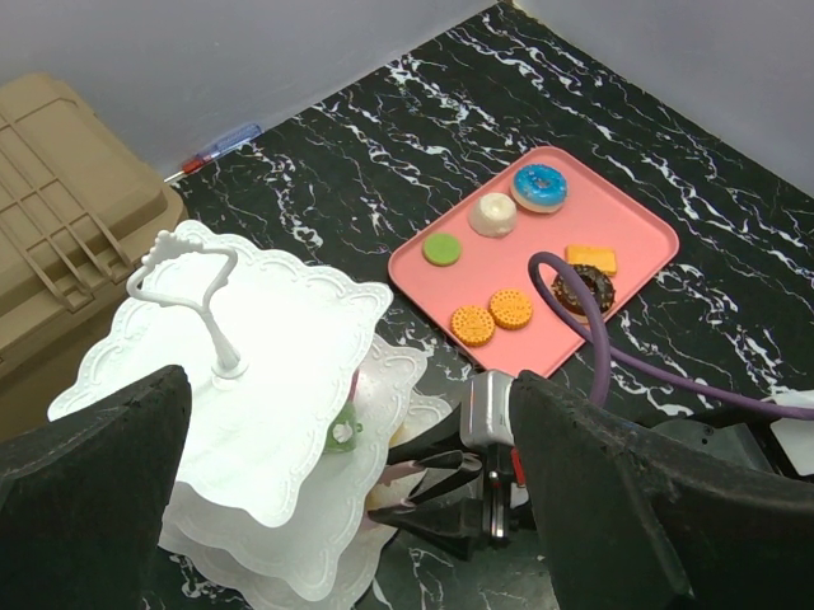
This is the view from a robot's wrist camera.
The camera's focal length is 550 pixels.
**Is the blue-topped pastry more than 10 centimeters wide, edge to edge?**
no

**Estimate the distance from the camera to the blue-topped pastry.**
Approximately 67 centimeters.

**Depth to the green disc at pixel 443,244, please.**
Maybe 65 centimeters.

